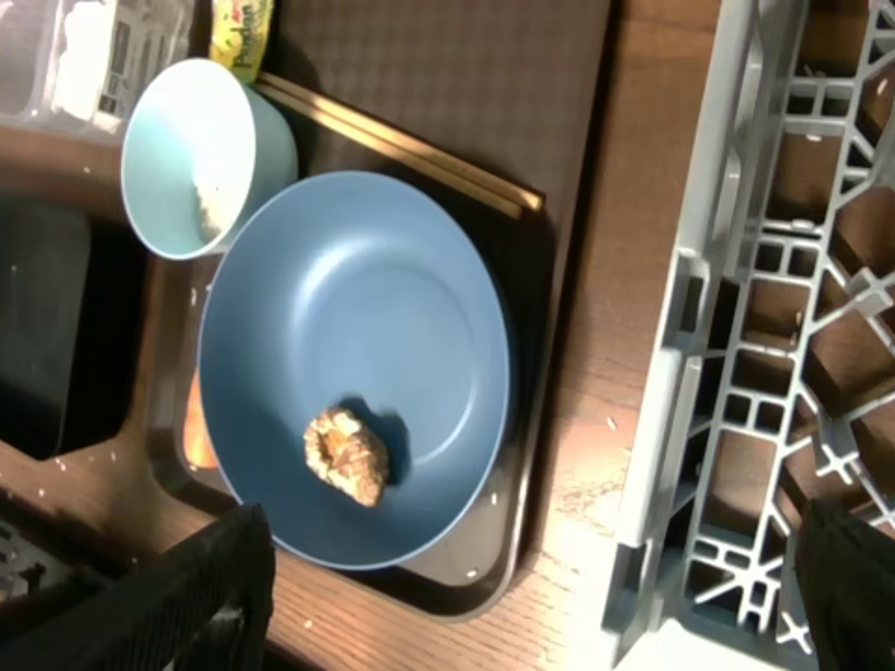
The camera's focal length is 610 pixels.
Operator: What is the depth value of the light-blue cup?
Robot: 399mm
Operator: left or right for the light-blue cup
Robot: left
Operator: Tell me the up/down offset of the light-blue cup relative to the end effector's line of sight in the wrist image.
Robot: 27mm up
